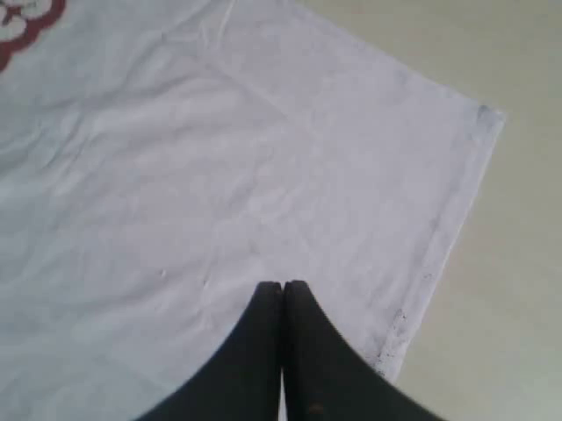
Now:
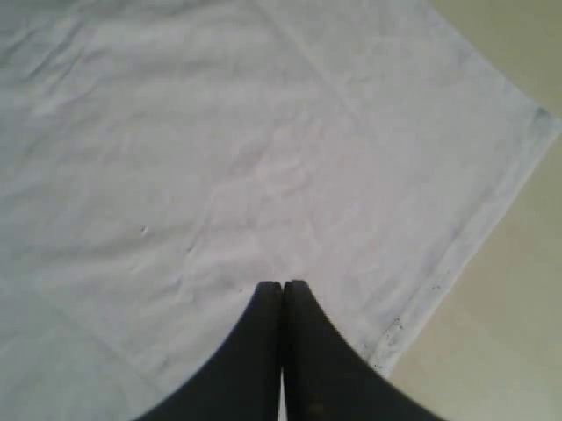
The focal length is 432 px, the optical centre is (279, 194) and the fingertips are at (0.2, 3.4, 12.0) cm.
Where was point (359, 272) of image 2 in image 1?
[357, 274]
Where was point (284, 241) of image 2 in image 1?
[285, 259]
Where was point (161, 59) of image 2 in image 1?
[153, 130]
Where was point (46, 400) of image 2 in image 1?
out of view
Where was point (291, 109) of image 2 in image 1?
[269, 148]
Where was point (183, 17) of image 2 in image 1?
[167, 94]
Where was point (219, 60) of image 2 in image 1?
[201, 122]
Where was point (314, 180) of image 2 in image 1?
[300, 202]
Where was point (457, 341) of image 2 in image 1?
[459, 321]
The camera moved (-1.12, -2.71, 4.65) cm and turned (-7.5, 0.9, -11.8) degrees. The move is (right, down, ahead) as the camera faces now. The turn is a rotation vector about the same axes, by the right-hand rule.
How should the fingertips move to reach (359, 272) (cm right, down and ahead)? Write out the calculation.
In image 1: (357, 274)
Lens distortion: small
With the camera's turn undone = (357, 274) rotated by (7.5, -0.9, 11.8) degrees = (337, 230)
Parallax in y = 230 - 272 = -42 px
Pixels from centre = 230 - 194 = 36 px
Depth = (focal length * move down - pixels from centre * move ahead) / parallax = (432 * (-2.71) - 36 * 4.65) / (-42) = (-1170.72 - 167.4) / (-42) = -1338.12 / (-42) = 31.9 cm
Right of the camera = (x - centre x) * depth / focal length = (359 - 279) * 31.9 / 432 = 5.9 cm
Down from the camera = (y - centre y) * depth / focal length = (272 - 194) * 31.9 / 432 = 5.8 cm
From the fingertips = (right, down, depth) - fingertips = (5.9, 5.8, 31.9) - (0.2, 3.4, 12.0) = (5.7, 2.4, 19.9) cm
Between the fingers? no
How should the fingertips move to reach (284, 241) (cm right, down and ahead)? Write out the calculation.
In image 1: (285, 259)
Lens distortion: small
With the camera's turn undone = (285, 259) rotated by (7.5, -0.9, 11.8) degrees = (271, 202)
Parallax in y = 202 - 241 = -39 px
Pixels from centre = 202 - 194 = 8 px
Depth = (focal length * move down - pixels from centre * move ahead) / parallax = (432 * (-2.71) - 8 * 4.65) / (-39) = (-1170.72 - 37.2) / (-39) = -1207.92 / (-39) = 31.0 cm
Right of the camera = (x - centre x) * depth / focal length = (284 - 279) * 31.0 / 432 = 0.4 cm
Down from the camera = (y - centre y) * depth / focal length = (241 - 194) * 31.0 / 432 = 3.4 cm
From the fingertips = (right, down, depth) - fingertips = (0.4, 3.4, 31.0) - (0.2, 3.4, 12.0) = (0.2, 0.0, 19.0) cm
Between the fingers? no
